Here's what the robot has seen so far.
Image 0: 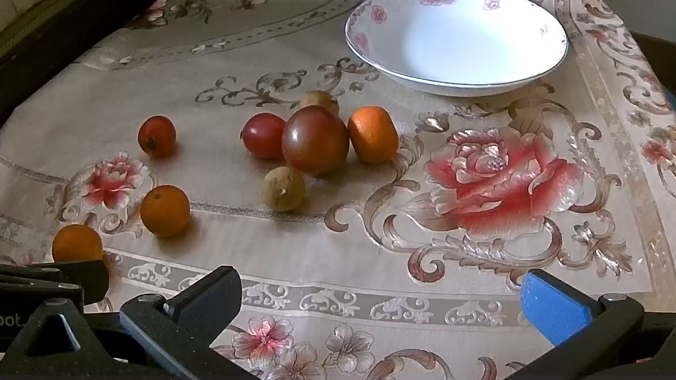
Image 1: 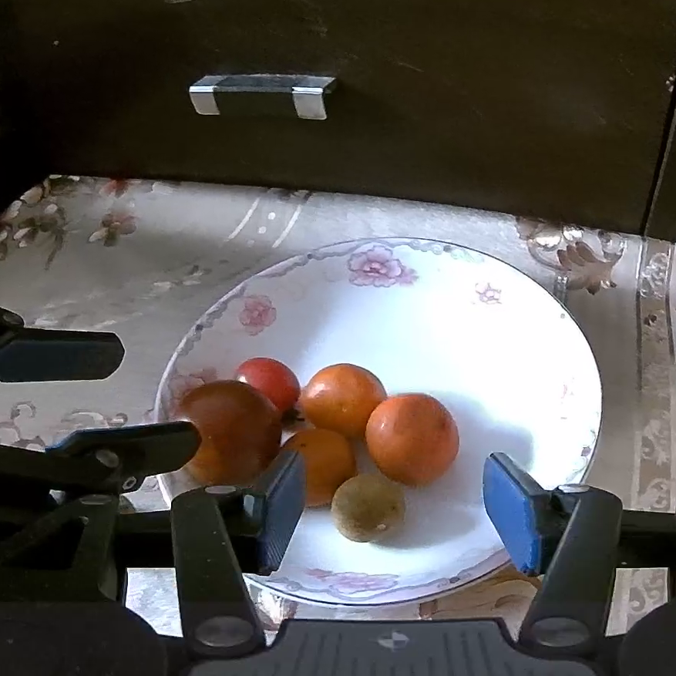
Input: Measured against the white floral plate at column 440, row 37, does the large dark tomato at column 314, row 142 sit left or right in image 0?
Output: left
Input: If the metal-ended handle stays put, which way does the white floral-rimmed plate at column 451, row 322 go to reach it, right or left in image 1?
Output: left
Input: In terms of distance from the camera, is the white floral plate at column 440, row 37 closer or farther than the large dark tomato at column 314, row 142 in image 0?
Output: farther
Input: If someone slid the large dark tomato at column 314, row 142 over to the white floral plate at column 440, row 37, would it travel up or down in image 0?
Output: up
